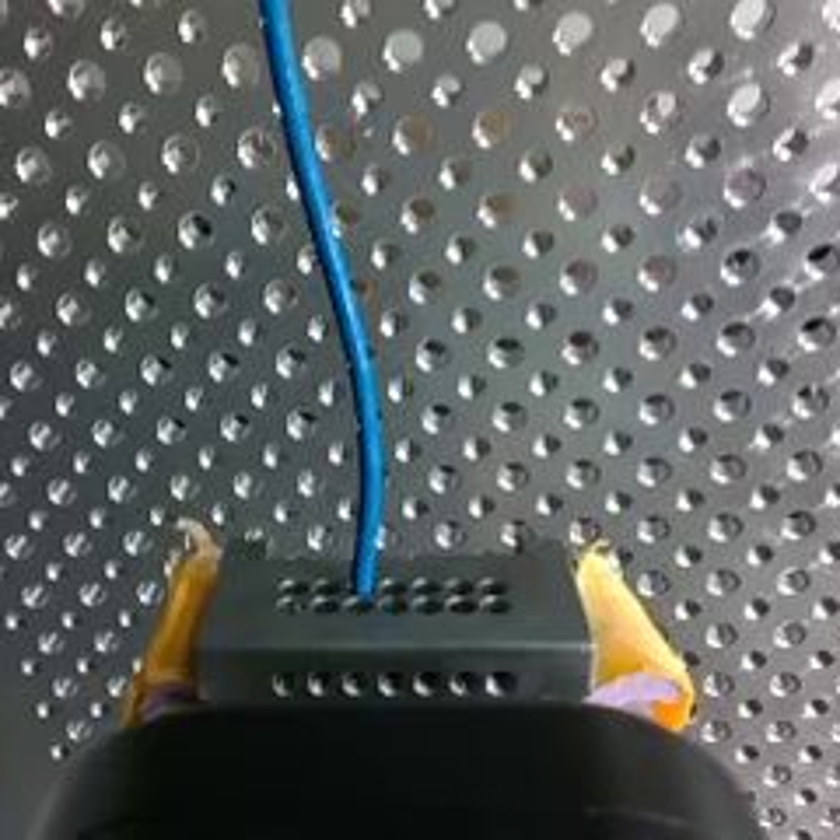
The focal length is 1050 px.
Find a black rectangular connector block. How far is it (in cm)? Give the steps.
Location: (467, 631)
Opposite edges: (204, 623), (586, 623)
Size in the image = 586 - 204 = 382 px
True size ≈ 4.0 cm
Depth = focal length * true size / size in the image = 1050 * 4.0 / 382 = 11.0 cm
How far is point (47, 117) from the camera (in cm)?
27.1
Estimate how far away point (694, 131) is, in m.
0.255
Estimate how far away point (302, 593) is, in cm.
11.8
